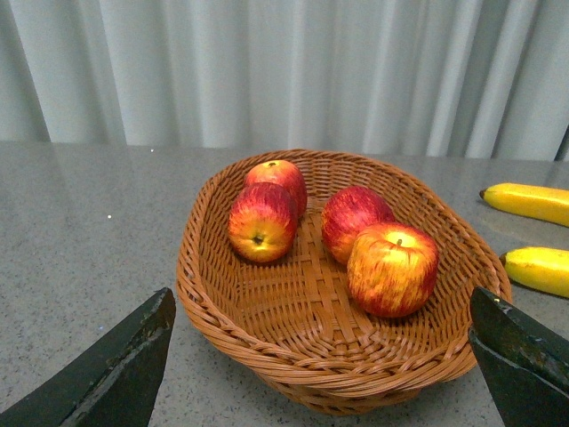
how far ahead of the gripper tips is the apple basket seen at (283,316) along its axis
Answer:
130 millimeters
